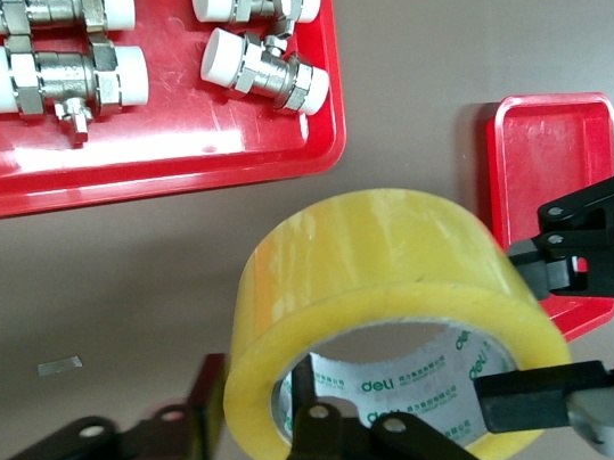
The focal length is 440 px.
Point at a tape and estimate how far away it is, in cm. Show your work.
Location: (400, 259)
Edge pixels: (232, 336), (549, 321)
Span in pixels = sqrt((549 - 232)**2 + (336 - 321)**2) = 317 px
Real span ~ 9.2 cm
Distance = focal length * real span / span in pixels = 440 * 9.2 / 317 = 12.8 cm
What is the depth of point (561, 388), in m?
0.133
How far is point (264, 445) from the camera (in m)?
0.146
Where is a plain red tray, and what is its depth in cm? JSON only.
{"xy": [195, 139], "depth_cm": 37.5}
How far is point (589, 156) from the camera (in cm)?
65.9
